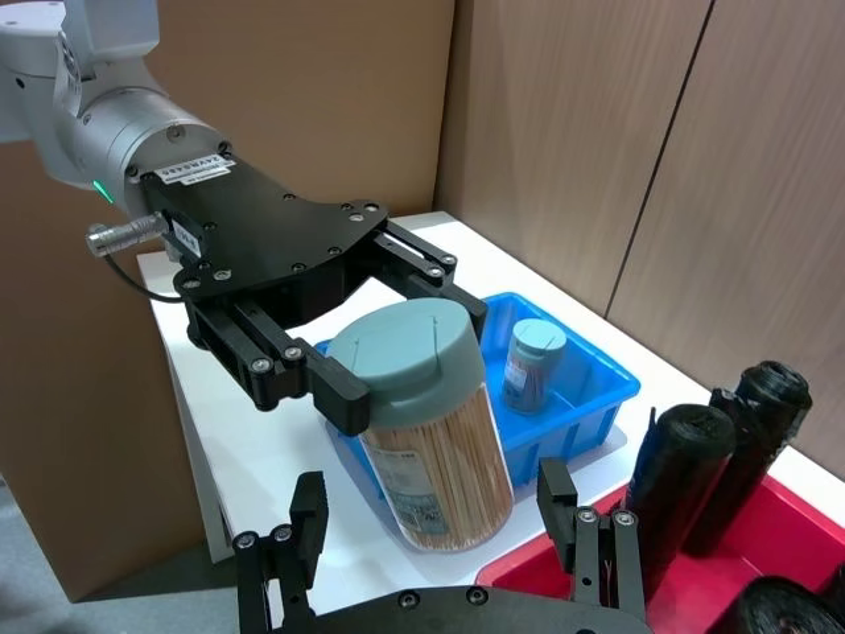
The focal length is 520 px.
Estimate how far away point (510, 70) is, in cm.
71.0
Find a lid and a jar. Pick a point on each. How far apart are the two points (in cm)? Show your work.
Lid: pixel (415, 353), depth: about 15.5 cm
Jar: pixel (432, 445), depth: about 16.2 cm
Difference across the image: about 3.0 cm
Depth difference = 16.2 - 15.5 = 0.7 cm
Total distance = sqrt(difference across the image^2 + depth difference^2) = sqrt(3.0^2 + 0.7^2) = 3.1 cm
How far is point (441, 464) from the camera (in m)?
0.166
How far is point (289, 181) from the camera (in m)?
0.775
